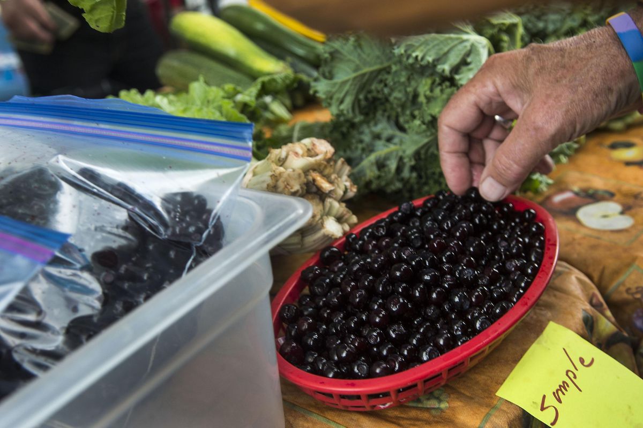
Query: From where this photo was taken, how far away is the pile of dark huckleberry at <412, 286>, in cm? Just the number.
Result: 49.6
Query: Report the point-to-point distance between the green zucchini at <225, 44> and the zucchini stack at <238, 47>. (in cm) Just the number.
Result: 2.0
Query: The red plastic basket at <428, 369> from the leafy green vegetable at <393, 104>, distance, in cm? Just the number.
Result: 31.6
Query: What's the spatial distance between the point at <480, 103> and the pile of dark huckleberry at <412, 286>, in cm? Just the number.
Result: 18.1
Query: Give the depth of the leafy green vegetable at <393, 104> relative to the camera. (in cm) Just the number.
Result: 67.6
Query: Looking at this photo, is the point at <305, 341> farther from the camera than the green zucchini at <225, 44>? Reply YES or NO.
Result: NO
